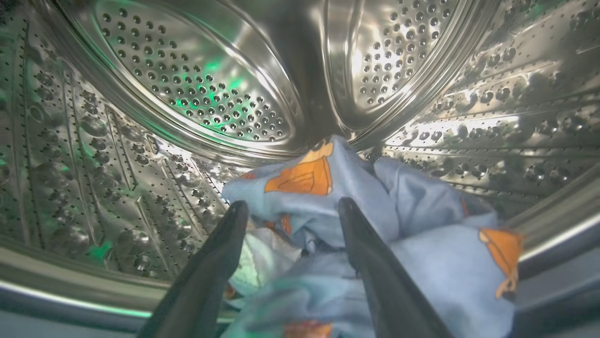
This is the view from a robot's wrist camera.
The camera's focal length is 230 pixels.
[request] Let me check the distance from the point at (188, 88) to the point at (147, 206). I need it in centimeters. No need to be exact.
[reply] 17 centimeters
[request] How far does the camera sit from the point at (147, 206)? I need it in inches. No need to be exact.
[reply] 10 inches
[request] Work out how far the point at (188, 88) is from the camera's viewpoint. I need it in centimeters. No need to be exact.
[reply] 34 centimeters
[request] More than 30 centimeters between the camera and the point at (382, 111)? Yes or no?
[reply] yes
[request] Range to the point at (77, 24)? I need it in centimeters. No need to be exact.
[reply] 26 centimeters
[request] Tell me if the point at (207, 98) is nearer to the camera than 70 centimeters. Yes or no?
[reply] yes
